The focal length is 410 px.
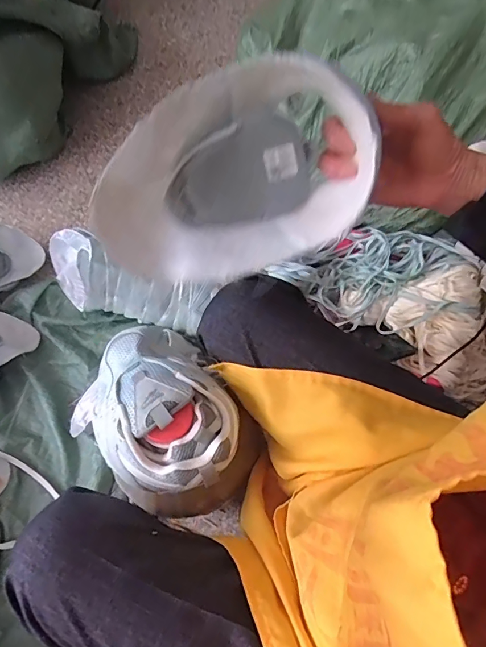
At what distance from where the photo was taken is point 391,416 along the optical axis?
0.385m

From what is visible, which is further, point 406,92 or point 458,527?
point 406,92

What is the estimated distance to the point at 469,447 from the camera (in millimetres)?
274

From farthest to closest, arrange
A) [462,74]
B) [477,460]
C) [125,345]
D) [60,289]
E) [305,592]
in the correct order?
[60,289], [462,74], [125,345], [305,592], [477,460]

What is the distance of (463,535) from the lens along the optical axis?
0.256 m

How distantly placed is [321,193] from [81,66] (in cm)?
107.9

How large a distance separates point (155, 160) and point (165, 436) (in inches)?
10.22

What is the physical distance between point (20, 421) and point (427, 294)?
32.88 inches

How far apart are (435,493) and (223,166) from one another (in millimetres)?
297

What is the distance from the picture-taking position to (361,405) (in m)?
0.389

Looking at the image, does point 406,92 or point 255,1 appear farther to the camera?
point 255,1

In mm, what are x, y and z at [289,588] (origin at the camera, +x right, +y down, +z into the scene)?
(42, 234, 353)

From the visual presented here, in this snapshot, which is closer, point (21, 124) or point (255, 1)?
point (21, 124)

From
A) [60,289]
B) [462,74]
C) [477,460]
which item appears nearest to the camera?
[477,460]

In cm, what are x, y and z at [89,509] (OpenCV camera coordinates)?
(-13.9, 16.9, 36.4)

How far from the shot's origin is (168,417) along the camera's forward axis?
39.5cm

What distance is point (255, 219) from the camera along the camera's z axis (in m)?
0.388

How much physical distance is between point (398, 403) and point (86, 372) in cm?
65.2

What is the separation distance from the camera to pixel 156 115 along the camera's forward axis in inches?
11.92

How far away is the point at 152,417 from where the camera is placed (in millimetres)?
399

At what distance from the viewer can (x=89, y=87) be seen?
1158 millimetres

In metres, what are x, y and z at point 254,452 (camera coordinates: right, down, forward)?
(0.015, 0.170, 0.530)

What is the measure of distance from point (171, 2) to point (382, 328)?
1271mm
